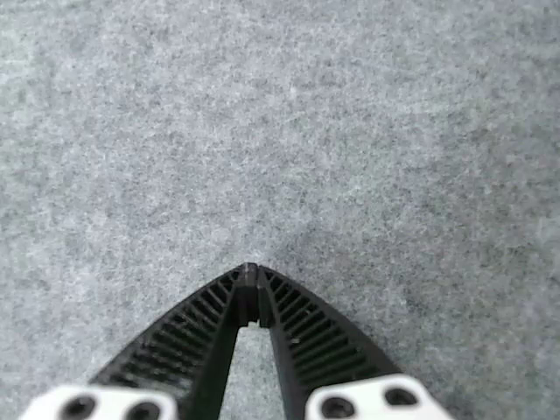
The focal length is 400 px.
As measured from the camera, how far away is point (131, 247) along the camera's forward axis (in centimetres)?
14.4

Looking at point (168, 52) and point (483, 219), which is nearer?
point (483, 219)

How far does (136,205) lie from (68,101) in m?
0.051

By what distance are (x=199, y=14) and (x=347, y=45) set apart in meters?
0.056

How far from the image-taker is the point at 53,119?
15.5cm

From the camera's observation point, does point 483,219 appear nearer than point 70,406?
No

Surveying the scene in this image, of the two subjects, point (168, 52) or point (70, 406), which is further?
point (168, 52)

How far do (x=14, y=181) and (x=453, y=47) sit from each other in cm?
16.6

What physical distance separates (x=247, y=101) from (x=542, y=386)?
128mm

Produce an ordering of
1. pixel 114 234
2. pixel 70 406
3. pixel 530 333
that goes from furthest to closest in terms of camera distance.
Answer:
pixel 114 234 > pixel 530 333 > pixel 70 406

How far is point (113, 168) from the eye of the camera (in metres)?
0.148

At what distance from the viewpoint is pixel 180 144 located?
0.144 m

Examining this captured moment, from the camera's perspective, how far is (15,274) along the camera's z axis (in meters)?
0.152

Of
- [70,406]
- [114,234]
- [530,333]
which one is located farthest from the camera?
[114,234]

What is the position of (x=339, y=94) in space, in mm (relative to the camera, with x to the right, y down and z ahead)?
(23, -38, 134)

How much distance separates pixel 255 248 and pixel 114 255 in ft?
0.171

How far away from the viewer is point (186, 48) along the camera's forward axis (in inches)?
5.80

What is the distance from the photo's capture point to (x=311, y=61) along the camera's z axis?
0.137m

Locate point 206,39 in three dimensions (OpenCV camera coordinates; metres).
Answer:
(-0.024, -0.061, 0.146)

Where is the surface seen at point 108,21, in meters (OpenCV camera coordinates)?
(-0.063, -0.072, 0.155)

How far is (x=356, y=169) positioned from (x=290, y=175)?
2.2cm

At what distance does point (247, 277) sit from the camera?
0.380ft

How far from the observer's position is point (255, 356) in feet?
0.433
